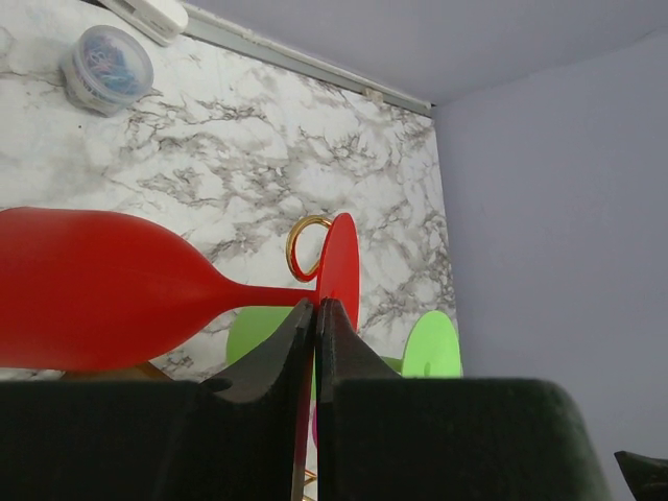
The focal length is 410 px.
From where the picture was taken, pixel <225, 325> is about 460 mm away.
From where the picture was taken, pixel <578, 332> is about 830 mm away.
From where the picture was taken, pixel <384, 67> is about 710 mm away.
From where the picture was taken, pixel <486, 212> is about 920 mm away.
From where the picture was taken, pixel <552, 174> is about 832 mm away.
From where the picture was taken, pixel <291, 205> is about 556 mm away.
